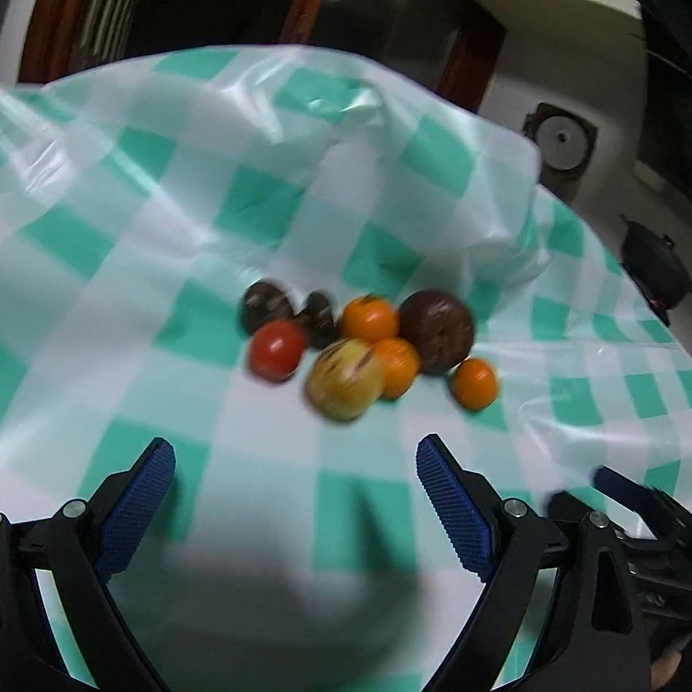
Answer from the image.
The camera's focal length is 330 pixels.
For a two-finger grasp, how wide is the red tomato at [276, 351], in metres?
Maybe 0.031 metres.
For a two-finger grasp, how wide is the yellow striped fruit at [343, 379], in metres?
Maybe 0.040 metres.
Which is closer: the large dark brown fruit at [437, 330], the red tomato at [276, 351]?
The red tomato is nearer.
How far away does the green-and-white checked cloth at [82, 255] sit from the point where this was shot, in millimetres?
158 millimetres.
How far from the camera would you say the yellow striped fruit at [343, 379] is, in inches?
6.8 inches or so.
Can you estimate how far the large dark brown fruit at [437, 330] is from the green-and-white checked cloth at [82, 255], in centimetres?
roughly 24.0 centimetres
